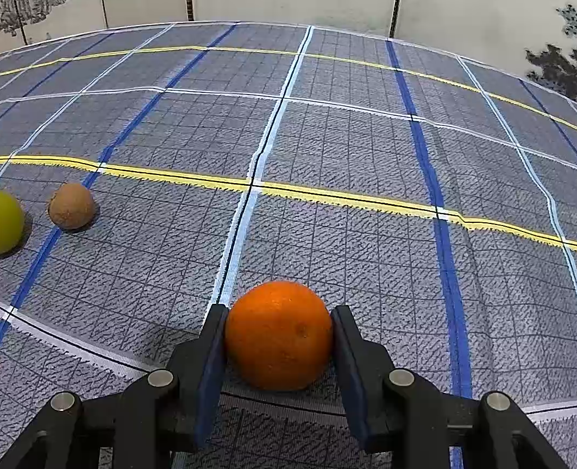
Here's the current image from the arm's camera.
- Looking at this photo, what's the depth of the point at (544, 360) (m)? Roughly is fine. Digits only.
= 0.12
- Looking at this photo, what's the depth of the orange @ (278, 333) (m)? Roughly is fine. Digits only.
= 0.10
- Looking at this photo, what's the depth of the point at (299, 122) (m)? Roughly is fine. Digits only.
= 0.23
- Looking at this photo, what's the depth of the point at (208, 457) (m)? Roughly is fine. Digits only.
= 0.10
